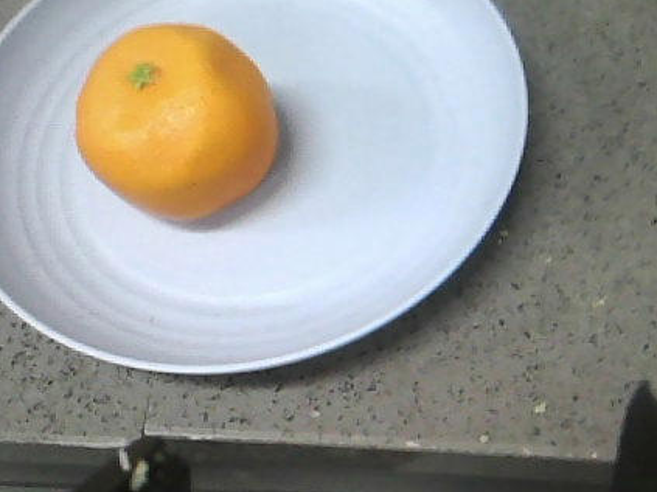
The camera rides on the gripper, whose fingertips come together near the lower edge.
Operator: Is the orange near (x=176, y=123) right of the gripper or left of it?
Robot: Left for the orange near (x=176, y=123).
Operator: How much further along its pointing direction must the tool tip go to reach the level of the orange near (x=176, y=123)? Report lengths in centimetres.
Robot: 16.8 cm more.
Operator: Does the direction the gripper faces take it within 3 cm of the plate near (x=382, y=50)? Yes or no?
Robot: no
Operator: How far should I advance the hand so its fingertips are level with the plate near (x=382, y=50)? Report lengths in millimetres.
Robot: 257 mm or so.
